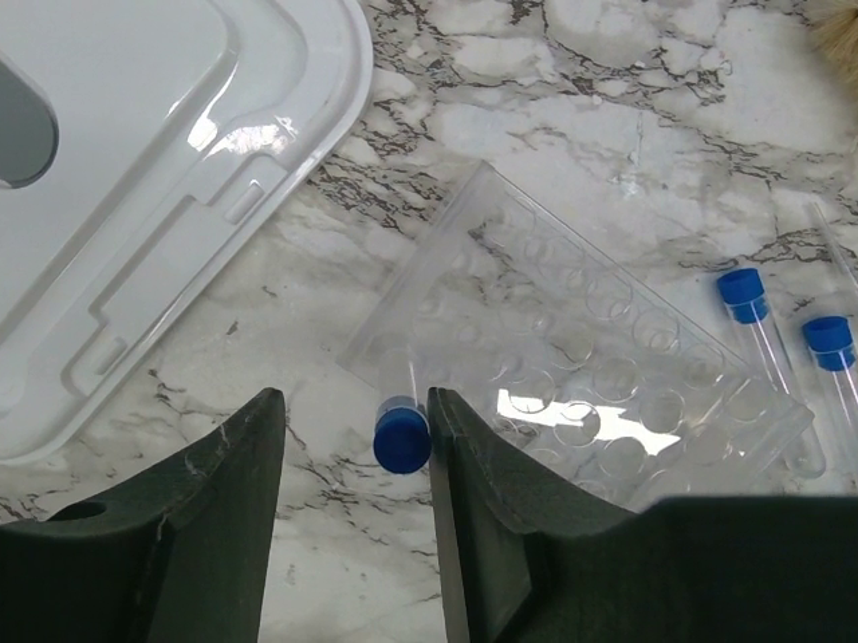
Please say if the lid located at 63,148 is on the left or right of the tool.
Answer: That's left.
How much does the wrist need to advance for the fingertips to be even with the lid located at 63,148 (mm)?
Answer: Looks like 84 mm.
